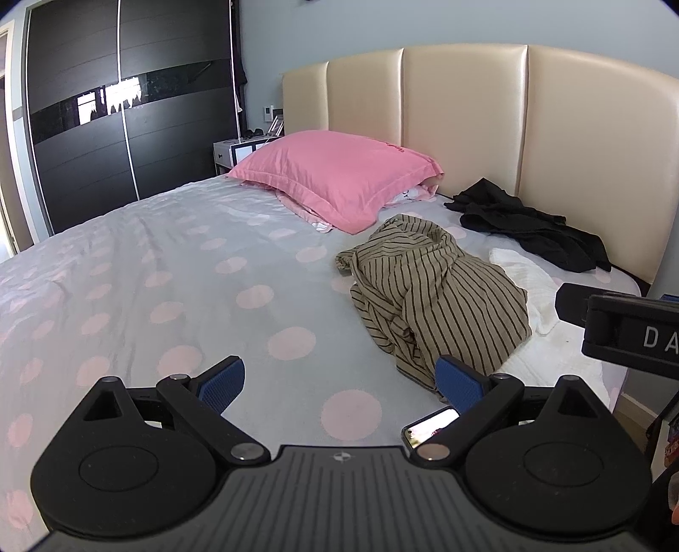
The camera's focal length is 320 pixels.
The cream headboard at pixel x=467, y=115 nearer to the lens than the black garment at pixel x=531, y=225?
No
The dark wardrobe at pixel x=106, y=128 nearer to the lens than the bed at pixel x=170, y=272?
No
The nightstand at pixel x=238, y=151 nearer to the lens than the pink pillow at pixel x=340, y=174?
No
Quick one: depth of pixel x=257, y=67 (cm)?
184.5 cm
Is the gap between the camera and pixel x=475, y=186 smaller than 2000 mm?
Yes
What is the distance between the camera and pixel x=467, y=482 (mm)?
49 mm
